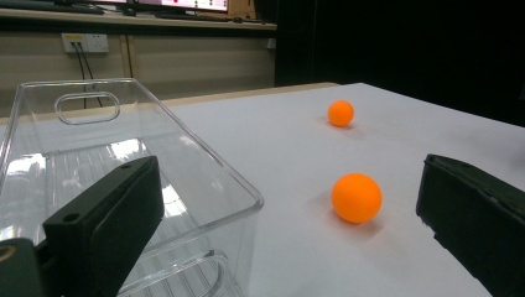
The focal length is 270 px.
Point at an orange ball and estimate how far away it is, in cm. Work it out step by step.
Location: (355, 191)
Edges: (332, 198), (381, 198)
Size in pixels = 381 − 332 = 49 px
Real size ≈ 3.8 cm
Depth = focal length × real size / size in pixels = 270 × 3.8 / 49 = 20.9 cm
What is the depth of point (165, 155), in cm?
24.0
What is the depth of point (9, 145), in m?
0.151
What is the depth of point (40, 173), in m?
0.245
